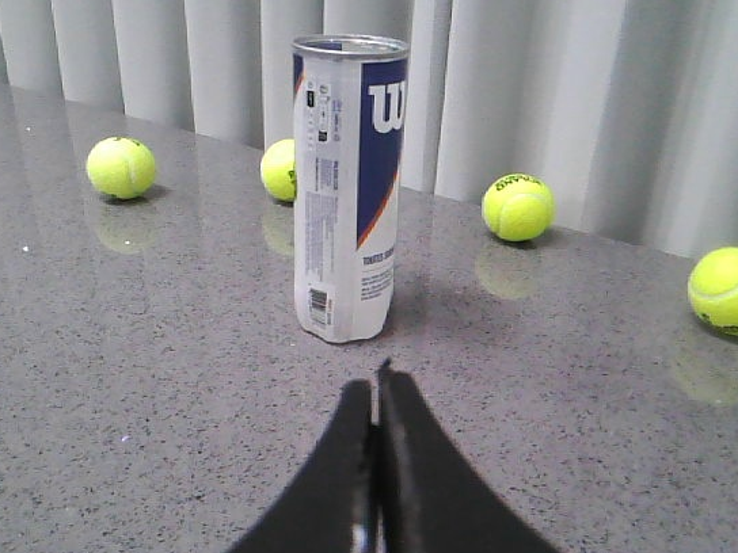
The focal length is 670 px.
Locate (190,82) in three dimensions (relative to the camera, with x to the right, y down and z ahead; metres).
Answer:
(-0.260, -0.284, 0.964)

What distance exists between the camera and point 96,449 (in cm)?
38.7

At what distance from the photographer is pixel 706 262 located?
20.61 inches

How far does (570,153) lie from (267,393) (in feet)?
1.38

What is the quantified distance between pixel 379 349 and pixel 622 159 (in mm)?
350

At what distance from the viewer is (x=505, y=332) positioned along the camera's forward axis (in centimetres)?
51.4

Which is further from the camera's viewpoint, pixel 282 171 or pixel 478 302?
pixel 282 171

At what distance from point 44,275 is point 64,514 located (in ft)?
0.91

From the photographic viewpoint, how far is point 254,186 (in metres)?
0.78

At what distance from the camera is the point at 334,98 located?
39.7cm

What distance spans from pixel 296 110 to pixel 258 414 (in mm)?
191

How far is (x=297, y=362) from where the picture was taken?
1.532ft

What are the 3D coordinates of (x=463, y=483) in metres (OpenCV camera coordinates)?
(0.011, 0.024, 0.080)

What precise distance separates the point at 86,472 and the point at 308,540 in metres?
0.34

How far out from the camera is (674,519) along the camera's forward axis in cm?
35.9

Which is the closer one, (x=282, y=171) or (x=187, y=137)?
(x=282, y=171)

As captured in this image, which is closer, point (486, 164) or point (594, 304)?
point (594, 304)

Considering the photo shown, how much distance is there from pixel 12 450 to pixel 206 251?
269 millimetres

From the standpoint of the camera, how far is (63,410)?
416 mm

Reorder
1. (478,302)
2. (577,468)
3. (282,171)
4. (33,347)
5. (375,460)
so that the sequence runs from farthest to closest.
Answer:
(282,171), (478,302), (33,347), (577,468), (375,460)

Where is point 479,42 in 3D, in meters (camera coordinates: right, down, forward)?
(0.114, -0.241, 0.680)

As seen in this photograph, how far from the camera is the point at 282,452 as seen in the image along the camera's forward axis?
390 mm

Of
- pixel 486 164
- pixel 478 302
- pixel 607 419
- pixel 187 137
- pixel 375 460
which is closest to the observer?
pixel 375 460
